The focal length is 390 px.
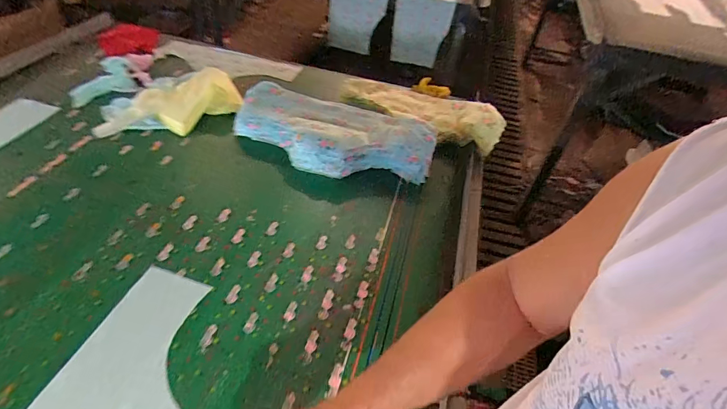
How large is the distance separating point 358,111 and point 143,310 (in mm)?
614

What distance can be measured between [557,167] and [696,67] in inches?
27.86

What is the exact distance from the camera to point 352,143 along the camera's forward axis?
83.7 centimetres

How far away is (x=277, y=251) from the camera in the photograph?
0.706m

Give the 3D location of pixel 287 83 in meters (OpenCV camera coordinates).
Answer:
(-0.227, -0.361, 1.155)

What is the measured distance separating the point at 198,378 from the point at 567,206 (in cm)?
229.0

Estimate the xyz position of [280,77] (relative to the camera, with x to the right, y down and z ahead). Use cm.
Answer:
(-25.2, -38.7, 117.3)

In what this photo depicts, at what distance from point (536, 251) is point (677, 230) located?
0.628 ft

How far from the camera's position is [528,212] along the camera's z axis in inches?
90.64

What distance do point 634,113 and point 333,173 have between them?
1692mm

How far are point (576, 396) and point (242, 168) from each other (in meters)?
0.764

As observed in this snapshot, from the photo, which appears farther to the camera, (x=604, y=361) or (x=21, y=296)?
(x=21, y=296)

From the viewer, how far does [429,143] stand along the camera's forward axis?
0.873 m

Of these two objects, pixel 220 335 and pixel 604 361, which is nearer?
pixel 604 361

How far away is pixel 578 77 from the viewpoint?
168.1cm

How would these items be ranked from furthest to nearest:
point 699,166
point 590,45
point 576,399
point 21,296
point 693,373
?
1. point 590,45
2. point 21,296
3. point 576,399
4. point 699,166
5. point 693,373

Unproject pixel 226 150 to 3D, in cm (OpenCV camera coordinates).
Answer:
(-32.5, -12.8, 91.4)

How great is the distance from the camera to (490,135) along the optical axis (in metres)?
0.987

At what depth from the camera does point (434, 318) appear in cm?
41.6

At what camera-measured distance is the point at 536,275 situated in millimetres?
395

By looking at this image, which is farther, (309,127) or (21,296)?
(309,127)

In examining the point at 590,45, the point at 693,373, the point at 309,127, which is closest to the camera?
the point at 693,373

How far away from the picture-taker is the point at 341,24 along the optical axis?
1750mm
